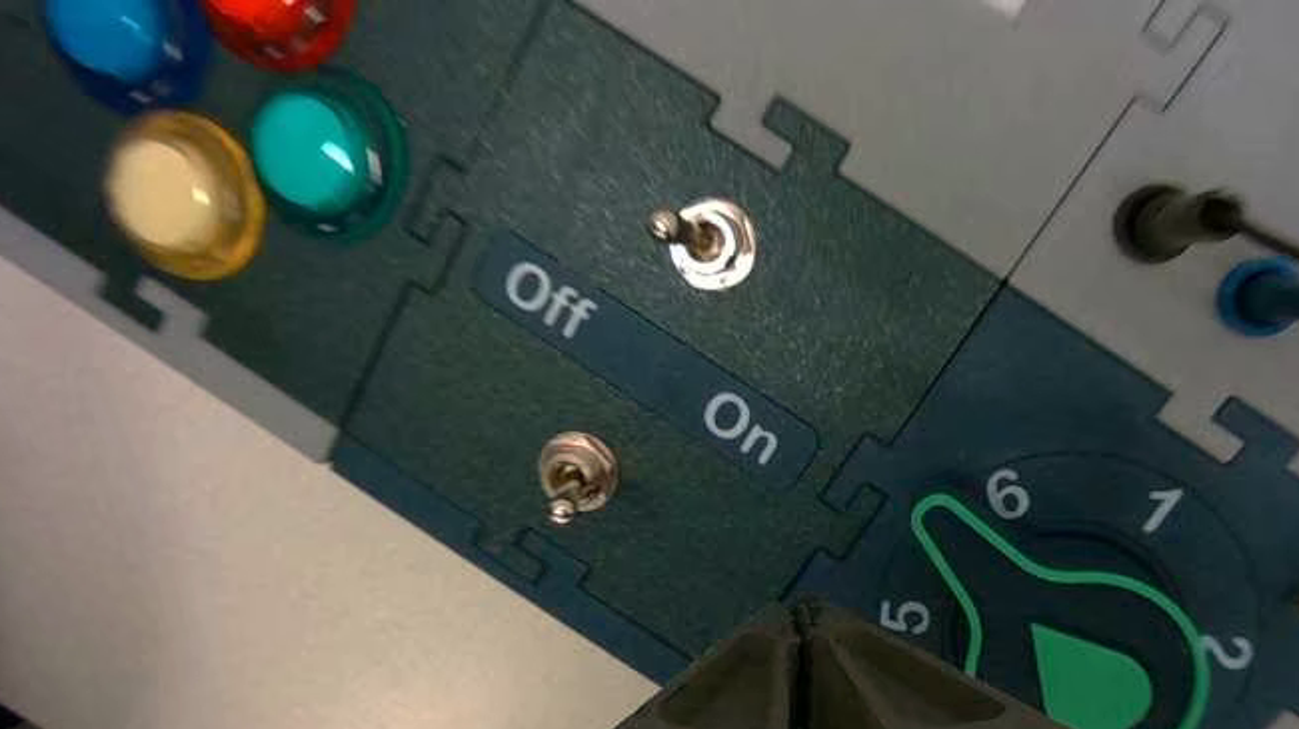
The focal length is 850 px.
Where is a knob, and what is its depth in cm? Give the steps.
Pixel: (1072, 640)
Opposite edges: (910, 517), (1205, 713)
Size in the image = √((1205 − 910)² + (713 − 517)²) = 354 px
Actual size ≈ 6.1 cm
Depth = focal length × actual size / size in the image = 850 × 6.1 / 354 = 14.6 cm
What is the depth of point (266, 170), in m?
0.16
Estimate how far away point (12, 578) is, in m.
0.32
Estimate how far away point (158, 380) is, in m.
0.29
